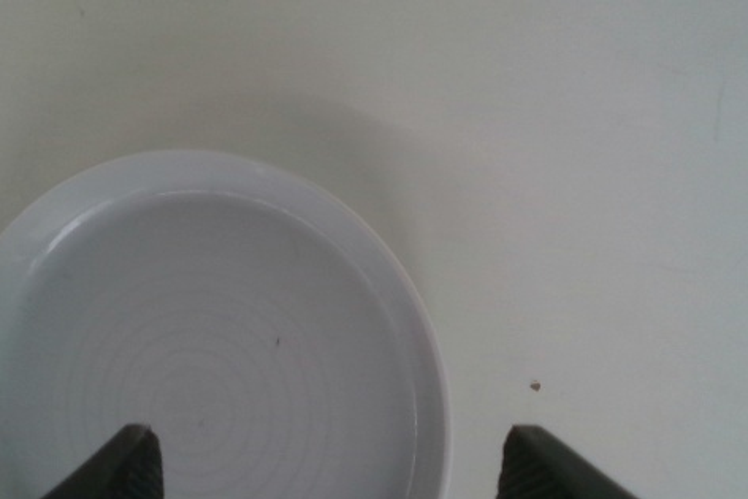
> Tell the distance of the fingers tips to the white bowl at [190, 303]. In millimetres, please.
144
